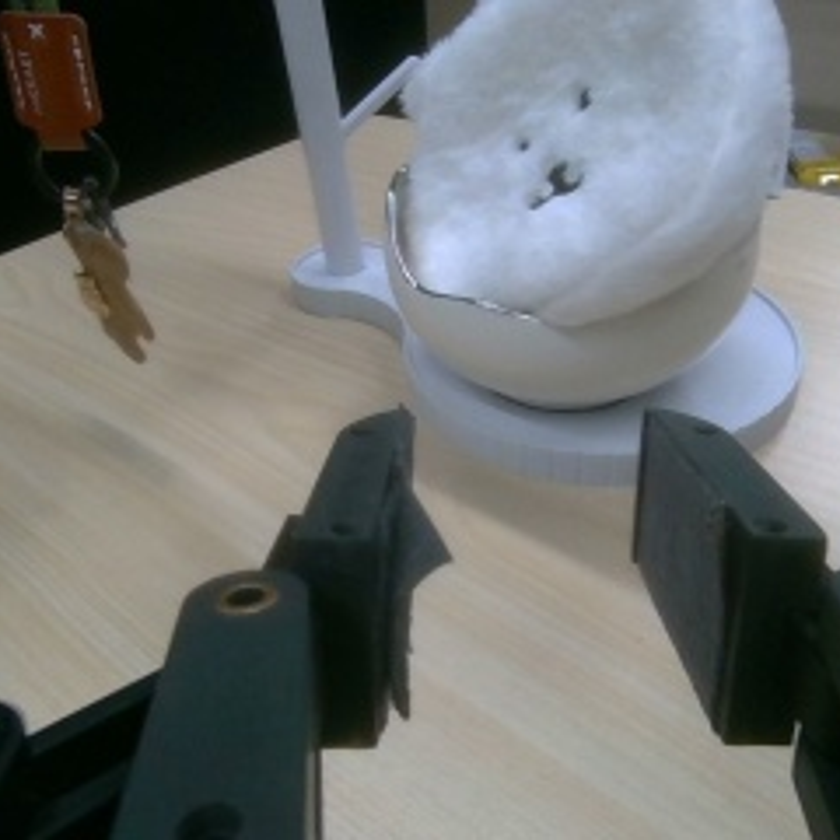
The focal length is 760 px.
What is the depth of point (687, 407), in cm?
28.5
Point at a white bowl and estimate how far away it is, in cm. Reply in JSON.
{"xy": [554, 365], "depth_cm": 24.4}
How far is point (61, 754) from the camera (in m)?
0.062
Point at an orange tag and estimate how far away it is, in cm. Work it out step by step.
Location: (43, 40)
Endpoints: (12, 86), (91, 71)
Span in pixels = √((91 − 12)² + (86 − 71)²) = 80 px
Physical span ≈ 2.3 cm
Depth = focal length × physical span ÷ span in pixels = 760 × 2.3 ÷ 80 = 21.8 cm
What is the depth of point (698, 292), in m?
0.232
